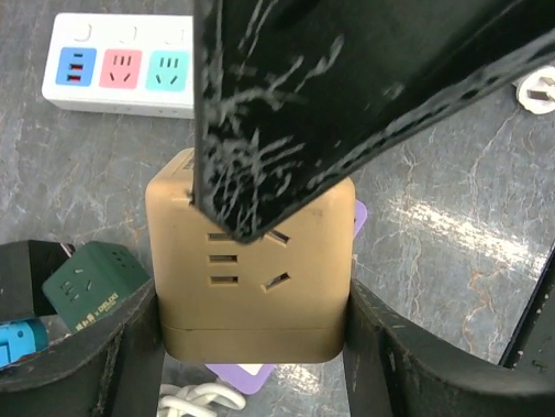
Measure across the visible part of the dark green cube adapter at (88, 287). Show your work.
Actual size: about 6.9 cm
Endpoints: (59, 314), (128, 251)
Size in pixels = sqrt((128 - 59)^2 + (314 - 251)^2) = 93 px
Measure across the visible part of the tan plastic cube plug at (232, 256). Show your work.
Actual size: about 5.4 cm
Endpoints: (152, 255), (351, 258)
Size in pixels = sqrt((351 - 152)^2 + (258 - 255)^2) = 199 px
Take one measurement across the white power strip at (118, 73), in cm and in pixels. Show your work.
Actual size: about 8.1 cm
Endpoints: (116, 112), (123, 15)
Size in pixels = sqrt((123 - 116)^2 + (112 - 15)^2) = 97 px
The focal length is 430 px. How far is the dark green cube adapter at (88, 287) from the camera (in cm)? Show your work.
Distance = focal length * actual size / size in pixels = 430 * 6.9 / 93 = 31.9 cm
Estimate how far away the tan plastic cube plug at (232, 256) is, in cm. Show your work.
Distance = focal length * actual size / size in pixels = 430 * 5.4 / 199 = 11.7 cm
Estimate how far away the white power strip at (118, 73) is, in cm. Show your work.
Distance = focal length * actual size / size in pixels = 430 * 8.1 / 97 = 35.9 cm
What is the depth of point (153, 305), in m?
0.12
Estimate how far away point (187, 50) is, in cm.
34.5
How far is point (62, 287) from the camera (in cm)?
31.5
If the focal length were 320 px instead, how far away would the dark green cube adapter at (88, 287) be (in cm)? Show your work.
Distance = focal length * actual size / size in pixels = 320 * 6.9 / 93 = 23.7 cm
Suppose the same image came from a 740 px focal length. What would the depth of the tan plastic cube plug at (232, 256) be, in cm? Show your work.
Distance = focal length * actual size / size in pixels = 740 * 5.4 / 199 = 20.1 cm
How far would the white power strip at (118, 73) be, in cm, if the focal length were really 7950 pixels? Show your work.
Distance = focal length * actual size / size in pixels = 7950 * 8.1 / 97 = 663.9 cm
